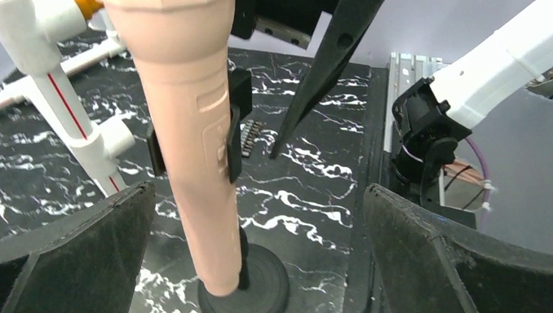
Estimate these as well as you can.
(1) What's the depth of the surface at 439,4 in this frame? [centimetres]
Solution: About 61.5 cm
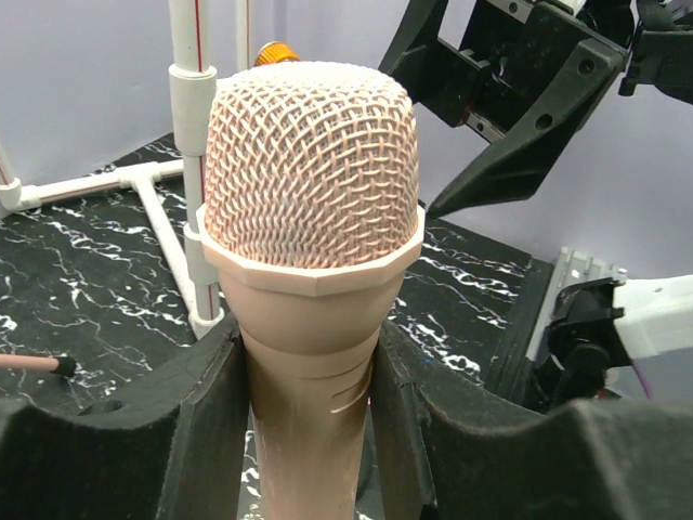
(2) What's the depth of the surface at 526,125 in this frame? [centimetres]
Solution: About 27.1 cm
